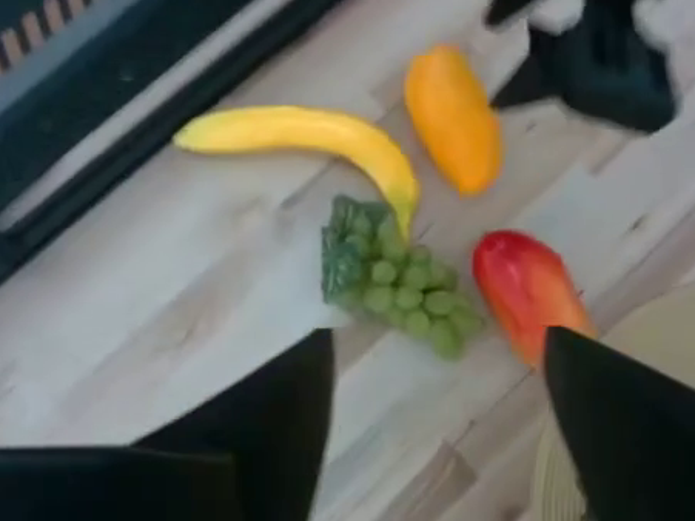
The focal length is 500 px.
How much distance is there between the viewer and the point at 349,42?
16.32 inches

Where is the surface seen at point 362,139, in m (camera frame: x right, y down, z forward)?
(0.012, -0.090, 0.375)

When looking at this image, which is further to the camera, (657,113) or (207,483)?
(657,113)

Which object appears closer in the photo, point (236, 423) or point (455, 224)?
point (236, 423)

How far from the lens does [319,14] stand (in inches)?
16.19

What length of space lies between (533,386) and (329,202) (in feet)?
0.718

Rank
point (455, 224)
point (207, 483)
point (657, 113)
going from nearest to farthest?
1. point (207, 483)
2. point (657, 113)
3. point (455, 224)

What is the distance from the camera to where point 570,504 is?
37.1 centimetres

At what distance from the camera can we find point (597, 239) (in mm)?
392

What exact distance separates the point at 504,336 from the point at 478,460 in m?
0.098

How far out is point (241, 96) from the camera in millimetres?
413

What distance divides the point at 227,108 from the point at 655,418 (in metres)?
0.402

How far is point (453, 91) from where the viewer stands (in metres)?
0.358

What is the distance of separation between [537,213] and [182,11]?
1.096ft

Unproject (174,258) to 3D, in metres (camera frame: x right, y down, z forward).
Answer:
(-0.134, -0.002, 0.403)

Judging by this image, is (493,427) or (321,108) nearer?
(493,427)

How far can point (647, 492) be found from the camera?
66mm

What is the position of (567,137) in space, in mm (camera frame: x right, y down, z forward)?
(184, -102, 401)

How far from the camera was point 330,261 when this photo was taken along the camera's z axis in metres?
0.367

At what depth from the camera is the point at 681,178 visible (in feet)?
1.292

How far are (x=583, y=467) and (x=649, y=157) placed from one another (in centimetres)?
39.5

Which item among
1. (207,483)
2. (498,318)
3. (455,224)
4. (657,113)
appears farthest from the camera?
(455,224)

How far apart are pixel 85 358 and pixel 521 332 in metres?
0.328
